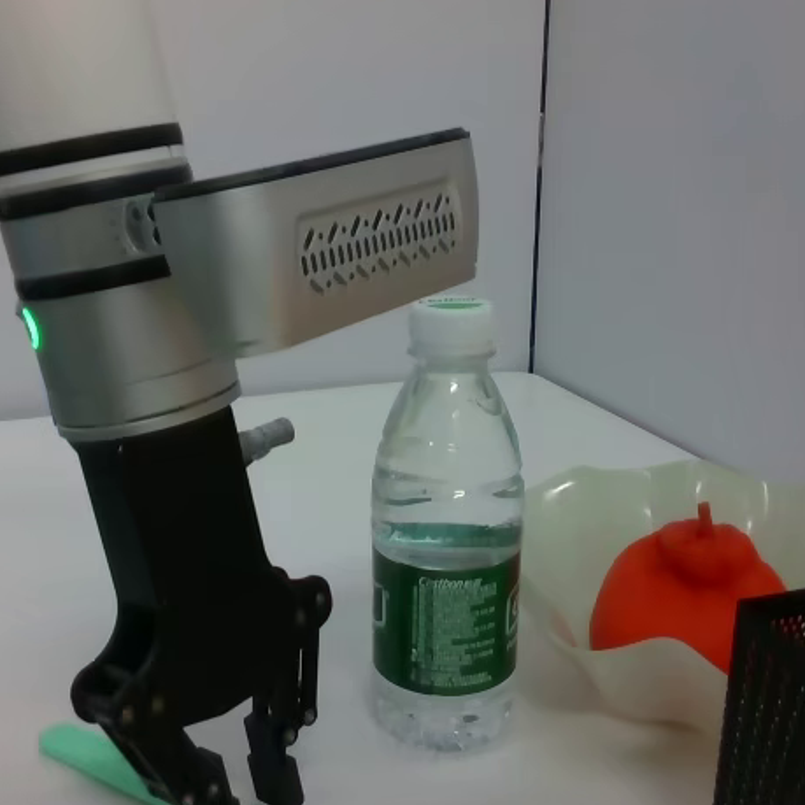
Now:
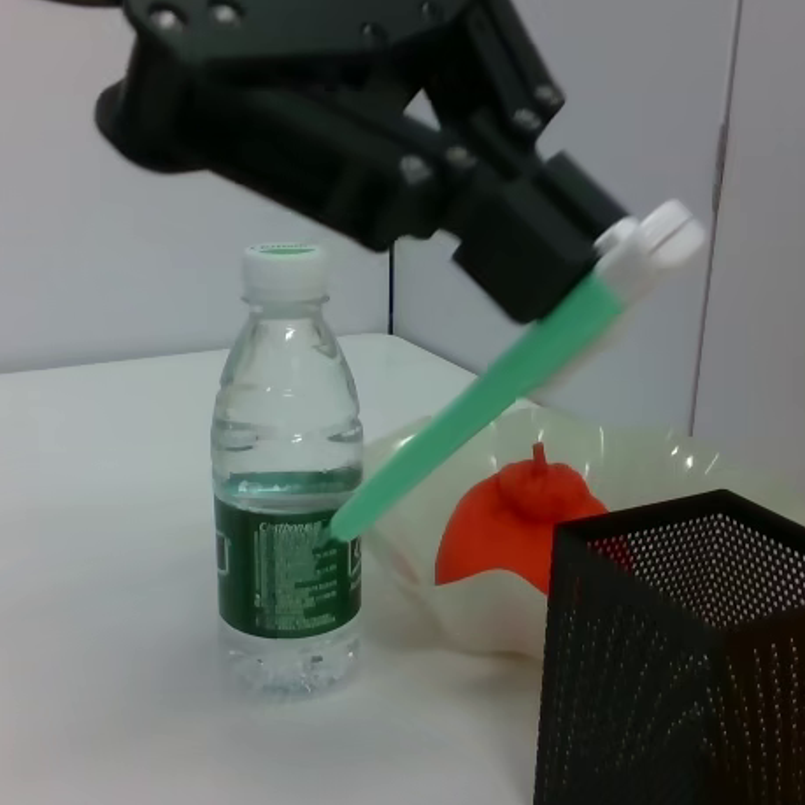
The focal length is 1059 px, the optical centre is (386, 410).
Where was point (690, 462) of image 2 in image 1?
out of view
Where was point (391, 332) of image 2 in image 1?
[531, 370]
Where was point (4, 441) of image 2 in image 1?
hidden
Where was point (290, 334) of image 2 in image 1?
[454, 387]
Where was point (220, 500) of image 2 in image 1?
[379, 552]
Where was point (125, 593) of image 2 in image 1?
hidden
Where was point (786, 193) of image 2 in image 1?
out of view
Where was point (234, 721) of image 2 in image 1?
[387, 776]
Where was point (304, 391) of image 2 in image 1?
[467, 446]
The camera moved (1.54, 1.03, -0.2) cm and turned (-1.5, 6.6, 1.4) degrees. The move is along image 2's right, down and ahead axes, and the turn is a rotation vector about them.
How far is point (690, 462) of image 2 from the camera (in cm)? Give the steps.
In image 1: out of view, so can't triangulate
Depth: about 55.3 cm
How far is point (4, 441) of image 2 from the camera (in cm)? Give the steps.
In image 1: hidden, so can't triangulate
Depth: about 70.3 cm
